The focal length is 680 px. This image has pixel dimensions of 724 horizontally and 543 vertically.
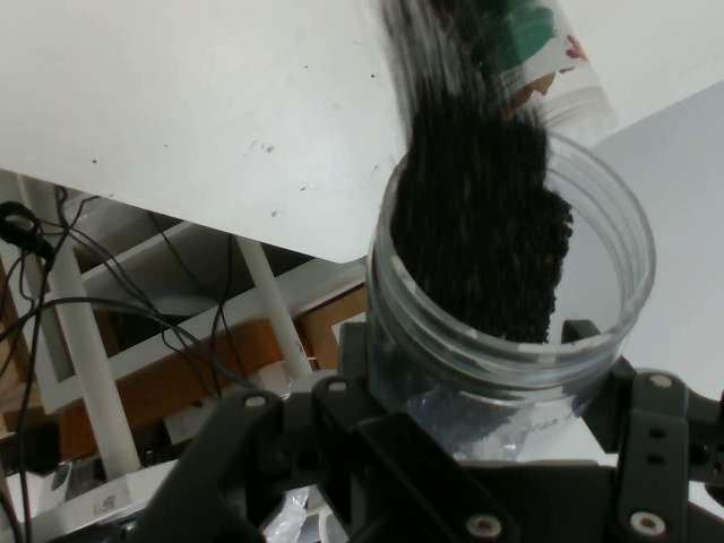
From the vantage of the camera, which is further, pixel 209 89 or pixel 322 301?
pixel 322 301

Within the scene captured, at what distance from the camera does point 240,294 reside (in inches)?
52.11

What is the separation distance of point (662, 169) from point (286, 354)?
2.256 ft

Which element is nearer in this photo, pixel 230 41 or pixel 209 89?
pixel 230 41

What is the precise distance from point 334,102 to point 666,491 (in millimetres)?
411

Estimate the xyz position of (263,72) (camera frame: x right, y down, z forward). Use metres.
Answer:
(-0.060, -0.119, 0.412)

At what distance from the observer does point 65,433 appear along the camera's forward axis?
4.715 feet

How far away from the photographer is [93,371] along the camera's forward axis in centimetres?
80.4

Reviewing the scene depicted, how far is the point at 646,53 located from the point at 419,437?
599 mm

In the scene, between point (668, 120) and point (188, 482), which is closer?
point (188, 482)

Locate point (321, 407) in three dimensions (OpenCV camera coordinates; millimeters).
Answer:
(-8, 28, 137)

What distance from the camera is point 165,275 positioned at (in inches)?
57.28

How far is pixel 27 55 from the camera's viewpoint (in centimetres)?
32.6

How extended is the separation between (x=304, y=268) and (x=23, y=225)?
0.639 metres

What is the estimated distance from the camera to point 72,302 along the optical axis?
76.5cm

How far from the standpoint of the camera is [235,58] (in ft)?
1.275

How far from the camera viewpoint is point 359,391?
0.141 meters

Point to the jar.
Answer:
(514, 307)
